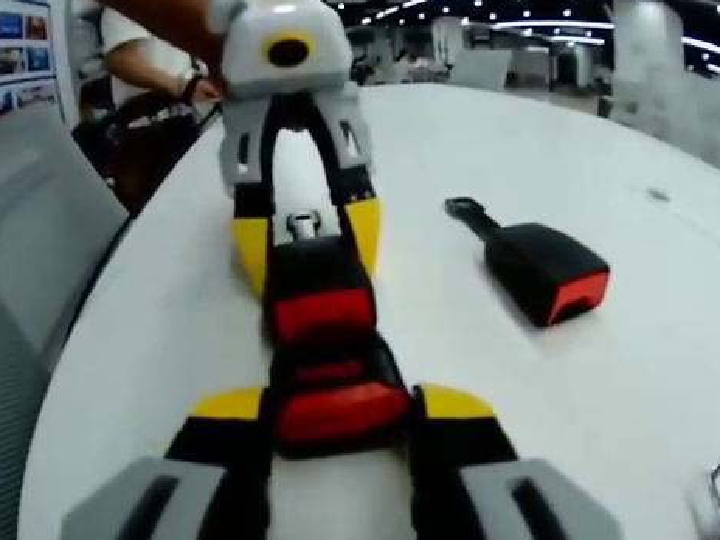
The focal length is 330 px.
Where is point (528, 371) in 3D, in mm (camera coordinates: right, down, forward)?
(78, 48, 133)

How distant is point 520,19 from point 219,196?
6.184 meters

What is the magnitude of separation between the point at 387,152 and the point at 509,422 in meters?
0.378

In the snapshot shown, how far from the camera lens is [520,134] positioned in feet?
1.648

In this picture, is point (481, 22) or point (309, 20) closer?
point (309, 20)

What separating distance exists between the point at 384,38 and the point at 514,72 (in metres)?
2.369

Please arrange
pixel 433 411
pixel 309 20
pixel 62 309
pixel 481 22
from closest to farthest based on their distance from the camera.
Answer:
1. pixel 433 411
2. pixel 309 20
3. pixel 62 309
4. pixel 481 22

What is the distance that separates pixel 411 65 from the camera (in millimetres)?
4209

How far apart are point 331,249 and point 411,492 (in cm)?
12.7

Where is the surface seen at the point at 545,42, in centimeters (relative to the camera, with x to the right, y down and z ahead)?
(324.8, -368.7, 384.6)

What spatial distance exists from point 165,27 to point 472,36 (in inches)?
239.44

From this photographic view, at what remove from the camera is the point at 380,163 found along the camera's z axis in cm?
38.0

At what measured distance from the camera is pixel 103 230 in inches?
10.22

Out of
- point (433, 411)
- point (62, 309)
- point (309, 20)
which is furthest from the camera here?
point (62, 309)

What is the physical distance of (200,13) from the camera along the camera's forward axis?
0.581 ft

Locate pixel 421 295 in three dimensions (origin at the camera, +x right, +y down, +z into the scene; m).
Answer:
(0.035, 0.015, 0.182)

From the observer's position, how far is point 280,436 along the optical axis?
101mm

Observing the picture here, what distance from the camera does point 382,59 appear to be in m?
4.875

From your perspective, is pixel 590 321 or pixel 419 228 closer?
pixel 590 321

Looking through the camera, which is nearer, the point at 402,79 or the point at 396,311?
the point at 396,311

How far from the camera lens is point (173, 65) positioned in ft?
2.570

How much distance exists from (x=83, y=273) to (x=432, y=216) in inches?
12.24

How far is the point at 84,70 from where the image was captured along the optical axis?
4.170 ft
